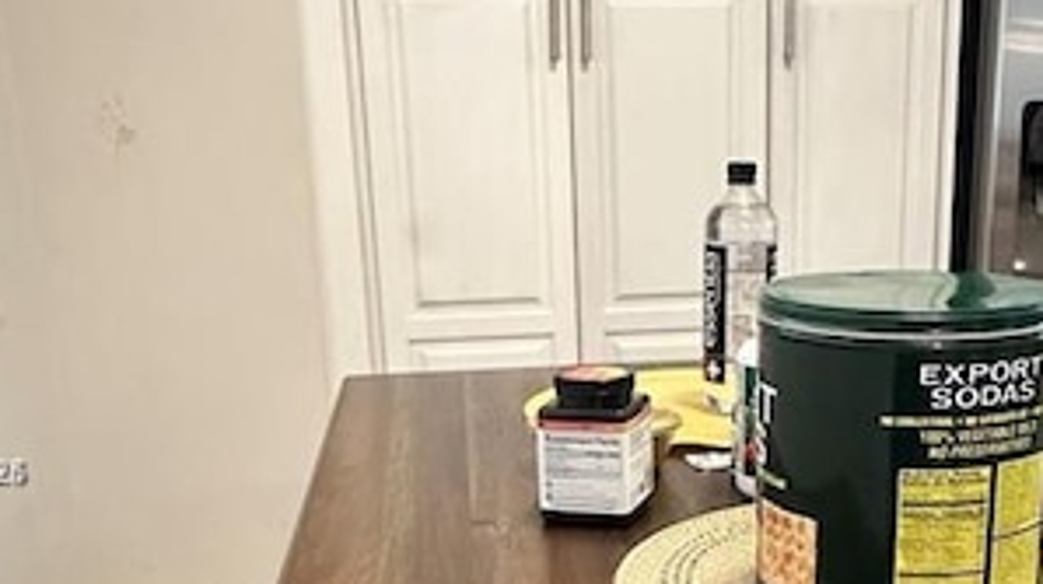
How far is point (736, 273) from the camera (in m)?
1.410
